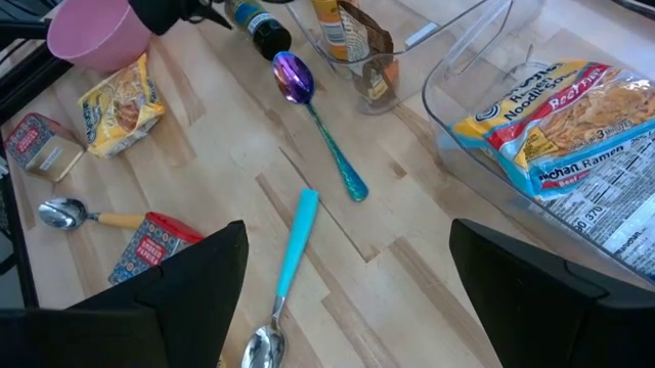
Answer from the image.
planar gripper move to the black-lidded jar at (253, 19) - 100mm left, 97mm up
lateral and vertical TCP move to the ramen noodle packet at (574, 116) - 172mm right, 15mm up
the teal-handled spoon at (294, 78) depth along approach from the fingertips - 305mm
the teal-handled spoon at (294, 78) left or right of hand - left
forward distance from the jaw tips along the gripper's axis to the black-lidded jar at (253, 19) - 352mm
